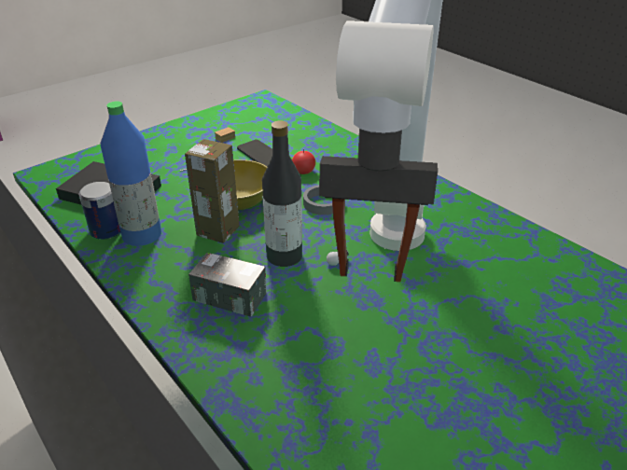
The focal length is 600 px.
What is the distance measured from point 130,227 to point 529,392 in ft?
2.71

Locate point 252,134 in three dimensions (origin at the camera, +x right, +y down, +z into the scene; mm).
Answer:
(-176, -288, 1700)

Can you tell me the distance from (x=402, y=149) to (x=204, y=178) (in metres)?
0.40

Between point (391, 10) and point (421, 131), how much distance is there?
1.513ft

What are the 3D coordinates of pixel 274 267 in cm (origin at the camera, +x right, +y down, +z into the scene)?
(-8.0, 6.6, 121.9)

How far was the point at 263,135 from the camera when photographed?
1.70m

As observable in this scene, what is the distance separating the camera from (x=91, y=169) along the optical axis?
1.48 meters

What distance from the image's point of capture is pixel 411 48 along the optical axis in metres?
0.64

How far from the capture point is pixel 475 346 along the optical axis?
1048mm

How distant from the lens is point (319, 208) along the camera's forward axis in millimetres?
1362

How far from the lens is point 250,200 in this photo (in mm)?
1334

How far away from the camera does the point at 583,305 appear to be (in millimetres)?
1134

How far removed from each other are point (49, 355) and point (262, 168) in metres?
0.99

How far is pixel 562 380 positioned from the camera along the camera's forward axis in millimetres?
990

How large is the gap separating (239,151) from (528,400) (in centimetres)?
98.4

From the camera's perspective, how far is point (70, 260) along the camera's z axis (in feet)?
8.81

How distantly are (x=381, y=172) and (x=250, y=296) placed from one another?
0.43 metres

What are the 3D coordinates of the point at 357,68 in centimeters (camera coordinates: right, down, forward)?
(4.8, -18.2, 65.4)
